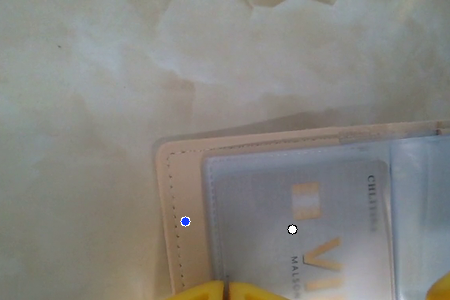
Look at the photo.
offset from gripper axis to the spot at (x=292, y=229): right by 2.2 cm, up by 1.1 cm
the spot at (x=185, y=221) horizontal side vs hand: left
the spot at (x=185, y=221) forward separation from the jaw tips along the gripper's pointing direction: 1.0 cm
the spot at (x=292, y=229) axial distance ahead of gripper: 2.0 cm
